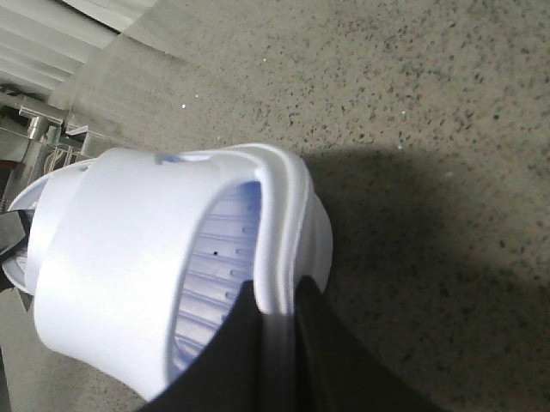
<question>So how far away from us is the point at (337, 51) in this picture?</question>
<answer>Roughly 9.6 inches.</answer>
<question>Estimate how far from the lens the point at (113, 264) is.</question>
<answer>Roughly 5.1 inches.</answer>
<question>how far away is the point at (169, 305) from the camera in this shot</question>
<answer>Roughly 4.6 inches.</answer>
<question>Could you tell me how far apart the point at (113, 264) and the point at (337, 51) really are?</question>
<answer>Roughly 7.0 inches.</answer>
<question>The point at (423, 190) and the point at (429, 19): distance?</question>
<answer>Roughly 3.3 inches.</answer>
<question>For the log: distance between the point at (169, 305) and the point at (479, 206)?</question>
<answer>Roughly 4.4 inches.</answer>
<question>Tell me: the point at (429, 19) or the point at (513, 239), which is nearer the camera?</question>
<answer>The point at (513, 239).</answer>
